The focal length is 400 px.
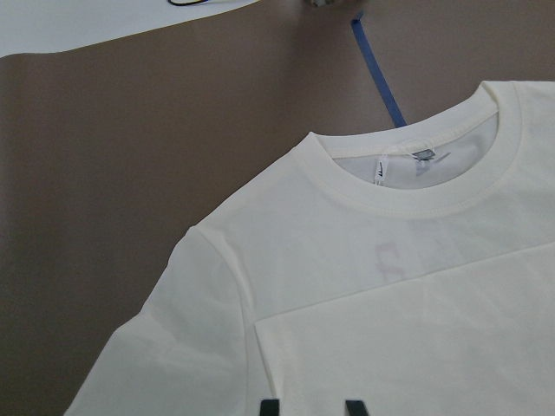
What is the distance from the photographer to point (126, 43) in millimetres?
423

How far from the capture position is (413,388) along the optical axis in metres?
0.263

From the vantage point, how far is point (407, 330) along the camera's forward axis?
279 mm

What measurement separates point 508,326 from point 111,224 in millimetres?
311

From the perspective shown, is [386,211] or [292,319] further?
[386,211]

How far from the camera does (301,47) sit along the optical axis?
402 mm

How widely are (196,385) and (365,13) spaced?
1.251ft

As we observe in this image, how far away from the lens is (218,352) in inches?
11.14

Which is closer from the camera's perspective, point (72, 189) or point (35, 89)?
point (72, 189)

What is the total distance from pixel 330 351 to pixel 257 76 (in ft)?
0.853

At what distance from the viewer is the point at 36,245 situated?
1.091ft

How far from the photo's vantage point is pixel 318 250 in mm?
310

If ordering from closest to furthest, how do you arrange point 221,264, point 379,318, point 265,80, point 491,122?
point 379,318 < point 221,264 < point 491,122 < point 265,80

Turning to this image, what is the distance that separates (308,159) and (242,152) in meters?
0.059

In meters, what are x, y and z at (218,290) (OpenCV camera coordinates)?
(-0.045, 0.063, 0.300)

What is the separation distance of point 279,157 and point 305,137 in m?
0.029

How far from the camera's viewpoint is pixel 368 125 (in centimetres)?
35.7

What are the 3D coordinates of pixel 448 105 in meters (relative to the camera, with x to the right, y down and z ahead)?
(0.153, -0.091, 0.359)

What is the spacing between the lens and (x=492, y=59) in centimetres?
37.7

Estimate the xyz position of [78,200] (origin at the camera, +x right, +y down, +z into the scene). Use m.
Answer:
(-0.174, -0.005, 0.348)

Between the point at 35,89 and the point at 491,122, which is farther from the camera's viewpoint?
the point at 35,89

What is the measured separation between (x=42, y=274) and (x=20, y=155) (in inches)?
4.93

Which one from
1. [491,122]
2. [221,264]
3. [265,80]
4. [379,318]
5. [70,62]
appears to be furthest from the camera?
[70,62]
